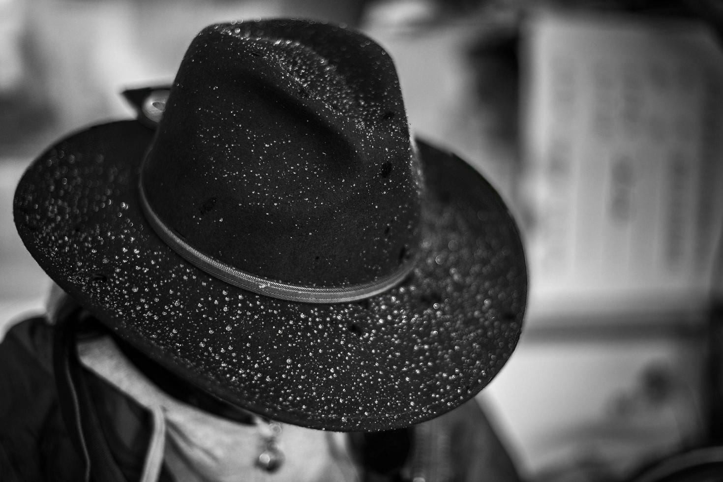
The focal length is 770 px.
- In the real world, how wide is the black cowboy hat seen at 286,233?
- Looks like 32.7 cm.
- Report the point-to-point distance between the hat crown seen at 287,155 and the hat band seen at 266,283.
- roughly 8.3 cm
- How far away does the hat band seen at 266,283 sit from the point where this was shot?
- 49.8 cm from the camera.
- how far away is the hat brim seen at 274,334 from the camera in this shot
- Roughly 50.2 cm.
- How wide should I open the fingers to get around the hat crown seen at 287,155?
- Probably around 17.5 cm.
